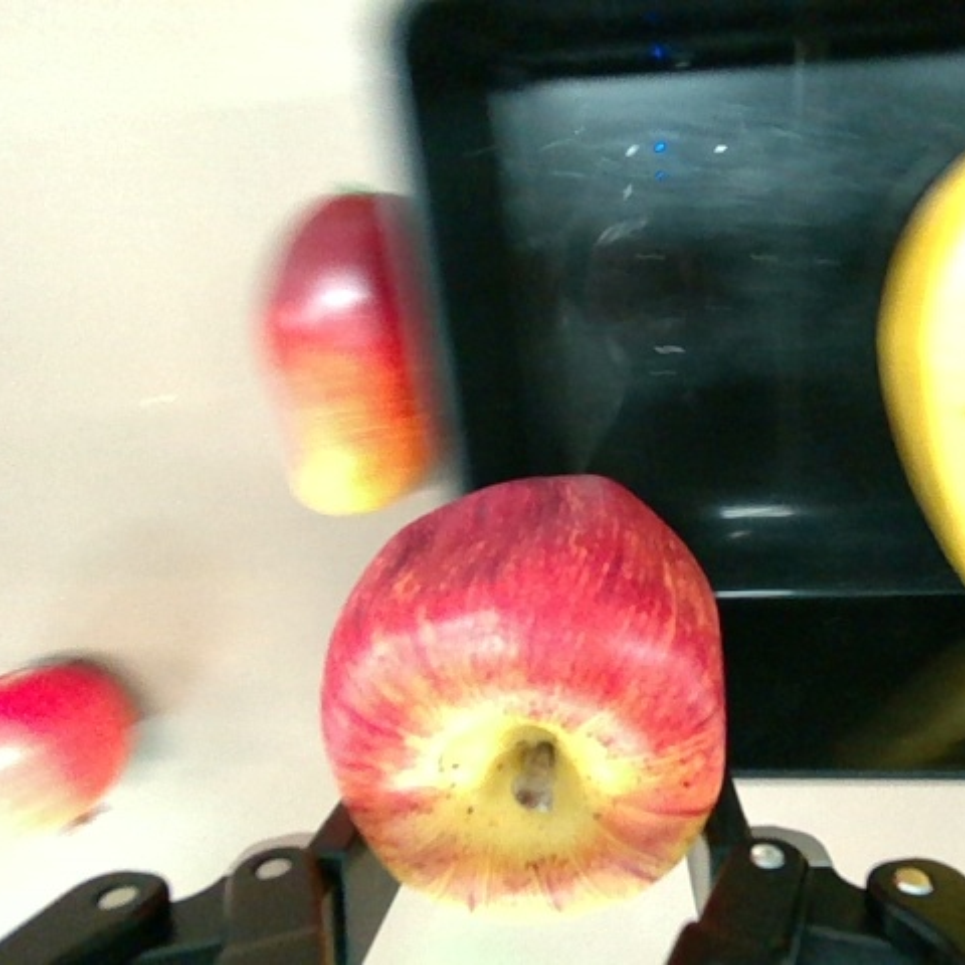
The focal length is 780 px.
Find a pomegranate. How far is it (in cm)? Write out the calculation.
Location: (33, 740)
Opposite edges: (44, 664), (44, 829)
Span in the image = 829 - 664 = 165 px
Real span ≈ 7.7 cm
Distance from the camera = focal length * real span / span in the image = 780 * 7.7 / 165 = 36.4 cm
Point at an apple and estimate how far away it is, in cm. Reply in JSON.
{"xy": [525, 694], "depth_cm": 11.2}
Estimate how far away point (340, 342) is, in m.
0.255
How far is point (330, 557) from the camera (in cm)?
36.2
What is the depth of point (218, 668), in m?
0.398
